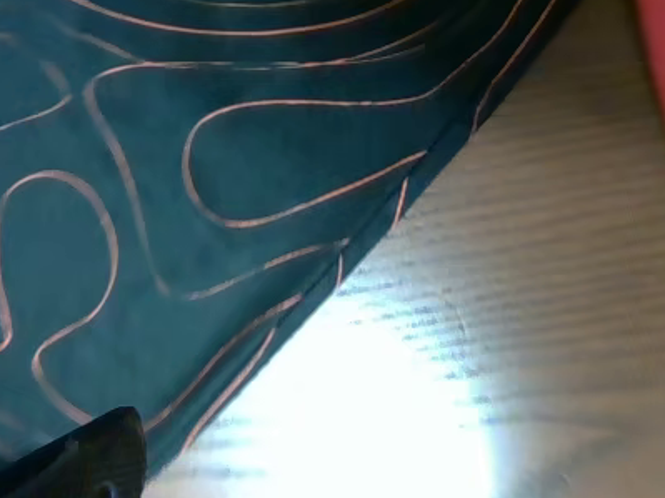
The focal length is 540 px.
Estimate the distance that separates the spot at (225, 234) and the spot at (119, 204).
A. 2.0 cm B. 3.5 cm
B. 3.5 cm
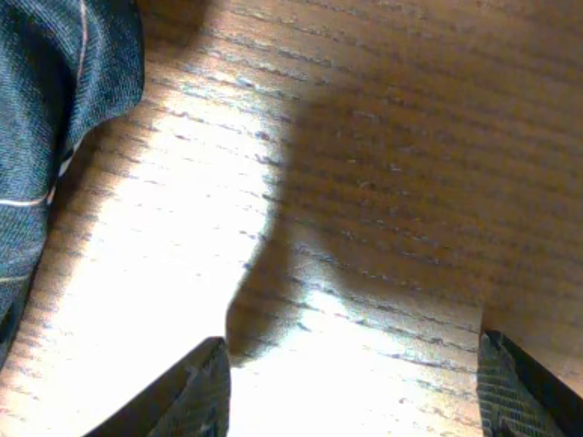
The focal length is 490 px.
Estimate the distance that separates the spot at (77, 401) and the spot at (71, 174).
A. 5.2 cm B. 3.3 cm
A. 5.2 cm
